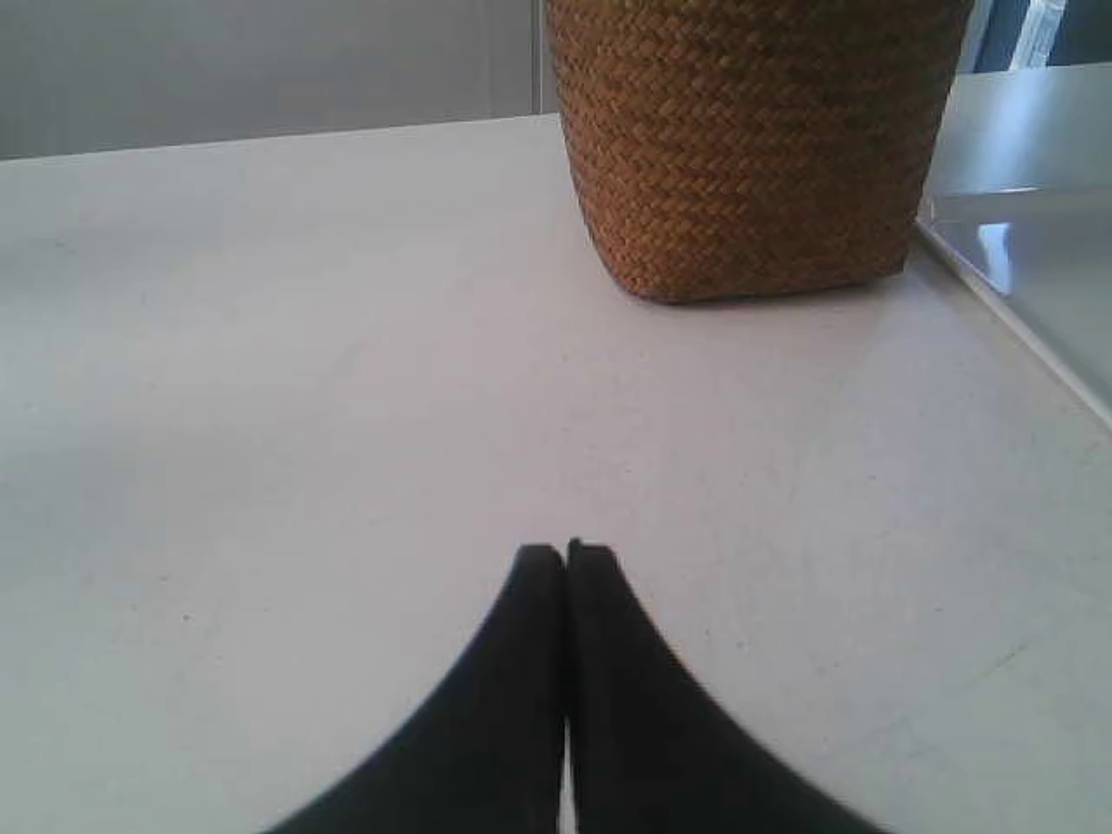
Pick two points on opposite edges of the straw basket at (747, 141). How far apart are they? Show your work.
Actual size ≈ 18.4 cm
Opposite edges: (567, 152), (932, 152)
Apparent size = 932 - 567 = 365 px
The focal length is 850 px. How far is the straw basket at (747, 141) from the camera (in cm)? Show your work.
Depth = focal length * actual size / apparent size = 850 * 18.4 / 365 = 42.8 cm
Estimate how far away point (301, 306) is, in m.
0.480
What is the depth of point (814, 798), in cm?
6.4
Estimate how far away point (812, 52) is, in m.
0.368
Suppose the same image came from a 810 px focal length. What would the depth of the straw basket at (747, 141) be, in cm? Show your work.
Depth = focal length * actual size / apparent size = 810 * 18.4 / 365 = 40.8 cm
